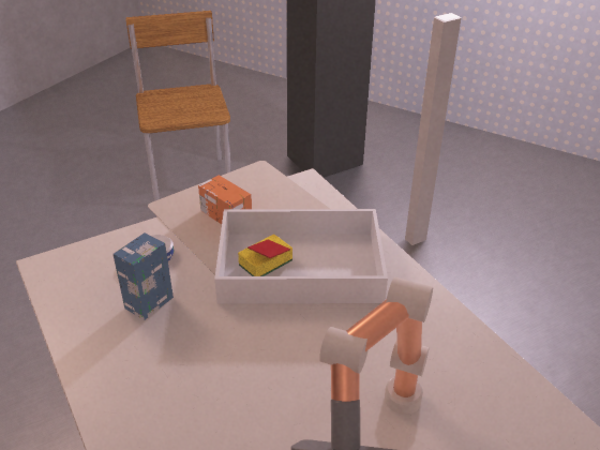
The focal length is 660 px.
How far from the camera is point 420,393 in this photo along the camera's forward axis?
125.4 centimetres

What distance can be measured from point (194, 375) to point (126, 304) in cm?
25.1

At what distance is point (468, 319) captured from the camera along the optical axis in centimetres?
146.0

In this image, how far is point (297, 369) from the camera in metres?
1.34

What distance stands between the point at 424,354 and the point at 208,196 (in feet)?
2.51

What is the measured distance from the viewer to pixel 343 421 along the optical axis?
3.085 feet

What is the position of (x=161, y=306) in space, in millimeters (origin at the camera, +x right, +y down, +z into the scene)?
(-313, 185, 1483)

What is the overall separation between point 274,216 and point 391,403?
59.2 cm

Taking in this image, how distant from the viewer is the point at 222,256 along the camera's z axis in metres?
1.53

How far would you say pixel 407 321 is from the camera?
1.01m

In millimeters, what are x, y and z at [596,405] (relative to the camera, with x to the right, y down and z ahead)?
(1087, 663, 2432)

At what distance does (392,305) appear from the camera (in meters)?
0.97

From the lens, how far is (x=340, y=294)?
147.8 cm

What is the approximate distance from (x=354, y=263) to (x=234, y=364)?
0.41 metres

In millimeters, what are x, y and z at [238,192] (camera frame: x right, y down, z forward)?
(-159, -84, 1699)

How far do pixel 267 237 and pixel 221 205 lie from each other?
0.471ft

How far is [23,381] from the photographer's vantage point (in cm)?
249.7

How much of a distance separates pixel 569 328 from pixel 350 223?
151.6 centimetres
